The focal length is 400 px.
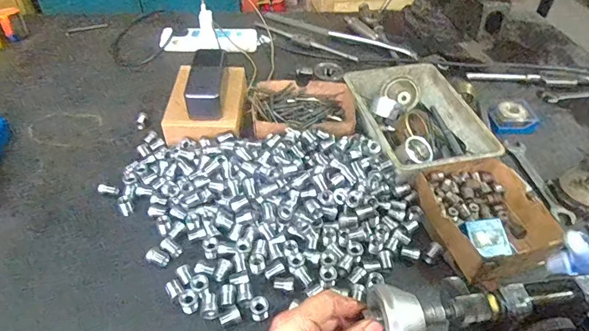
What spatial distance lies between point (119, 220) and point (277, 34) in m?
0.57

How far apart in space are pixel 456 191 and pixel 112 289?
0.48 metres

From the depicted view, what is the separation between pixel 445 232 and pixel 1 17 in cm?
97.4

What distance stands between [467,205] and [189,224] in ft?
1.29

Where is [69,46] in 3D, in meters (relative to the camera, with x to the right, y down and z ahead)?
(-0.490, -0.258, 0.880)

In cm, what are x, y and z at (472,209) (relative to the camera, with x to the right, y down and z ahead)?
(25.5, 6.2, 57.9)

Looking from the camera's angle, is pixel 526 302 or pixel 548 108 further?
pixel 548 108

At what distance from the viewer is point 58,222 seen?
1.847 feet

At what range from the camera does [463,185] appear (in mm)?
599

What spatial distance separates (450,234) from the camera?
53.0 cm

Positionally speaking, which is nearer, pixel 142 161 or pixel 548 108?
pixel 142 161

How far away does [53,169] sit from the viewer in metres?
0.62

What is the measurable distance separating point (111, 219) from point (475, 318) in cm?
46.8

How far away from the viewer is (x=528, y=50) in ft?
3.17

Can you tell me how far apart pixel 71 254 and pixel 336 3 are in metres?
1.96

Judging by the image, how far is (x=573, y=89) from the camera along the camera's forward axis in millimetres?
837

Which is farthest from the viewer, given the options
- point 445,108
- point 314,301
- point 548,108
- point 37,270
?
point 548,108

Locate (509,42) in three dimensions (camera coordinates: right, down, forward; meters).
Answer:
(0.511, -0.293, 0.962)

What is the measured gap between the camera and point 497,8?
0.84 metres

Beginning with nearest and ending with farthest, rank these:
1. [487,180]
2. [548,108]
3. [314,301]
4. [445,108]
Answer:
[314,301] < [487,180] < [445,108] < [548,108]

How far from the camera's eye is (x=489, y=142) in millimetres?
618

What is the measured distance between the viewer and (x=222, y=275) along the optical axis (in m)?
0.49
